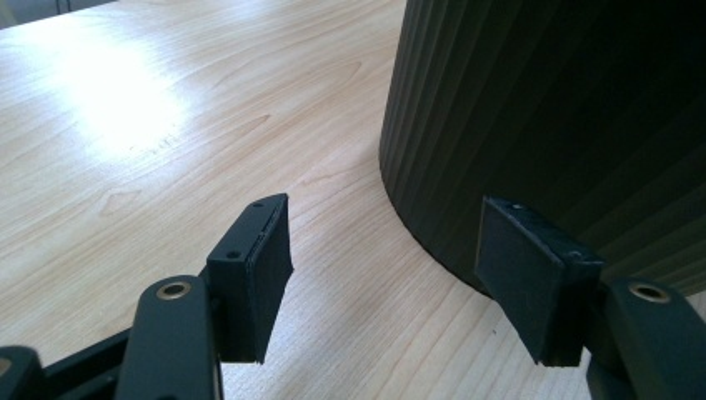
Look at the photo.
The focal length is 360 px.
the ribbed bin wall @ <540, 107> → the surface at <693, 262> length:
3.1 inches
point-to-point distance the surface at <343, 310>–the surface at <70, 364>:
4.7 inches
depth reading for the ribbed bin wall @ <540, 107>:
4.5 inches
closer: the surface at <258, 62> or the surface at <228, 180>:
the surface at <228, 180>
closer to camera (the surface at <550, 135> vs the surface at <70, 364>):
the surface at <70, 364>
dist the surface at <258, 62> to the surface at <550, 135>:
8.9 inches
